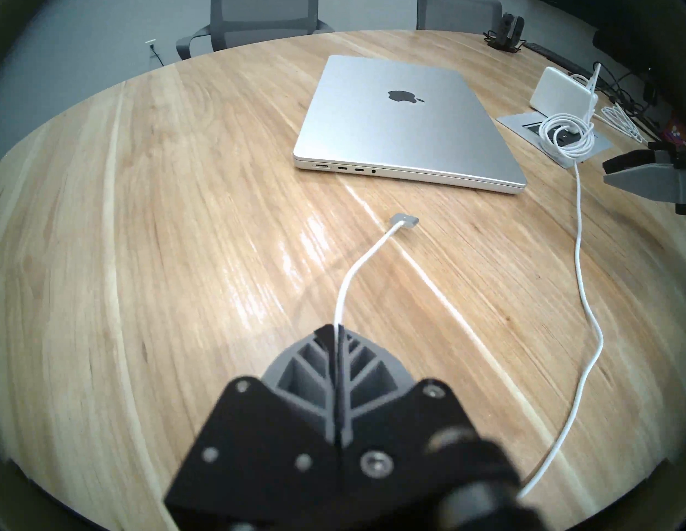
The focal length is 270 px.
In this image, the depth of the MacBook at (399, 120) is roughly 279 mm.
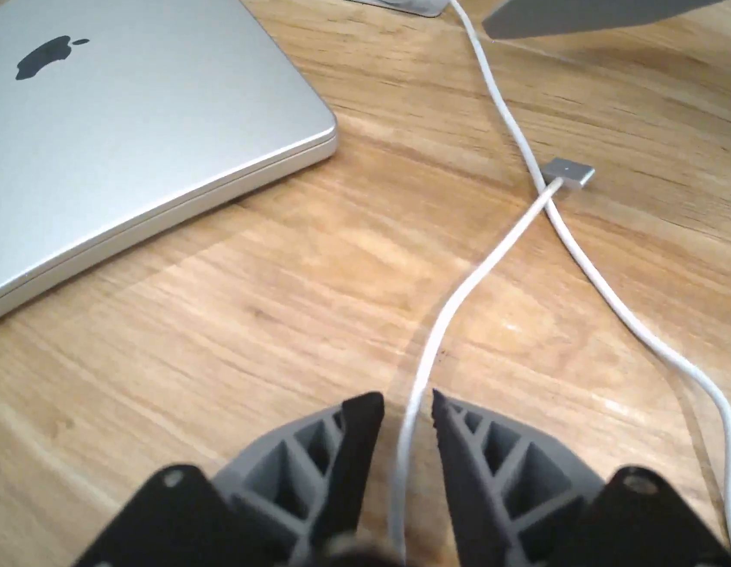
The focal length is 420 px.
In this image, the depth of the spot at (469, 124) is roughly 182 mm.
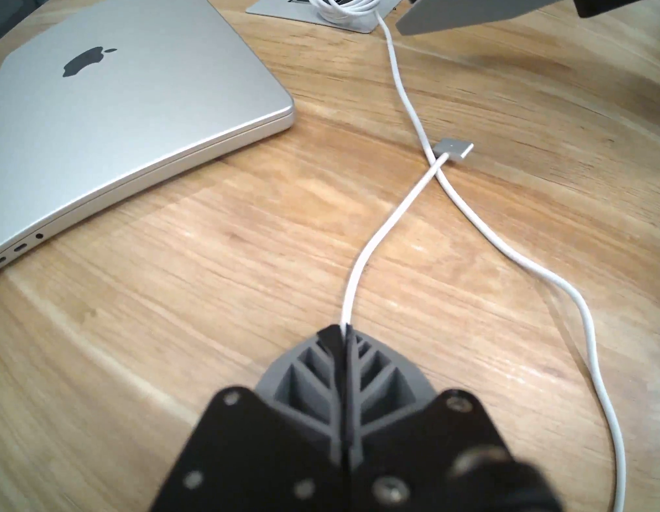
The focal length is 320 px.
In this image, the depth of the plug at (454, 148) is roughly 160 mm.
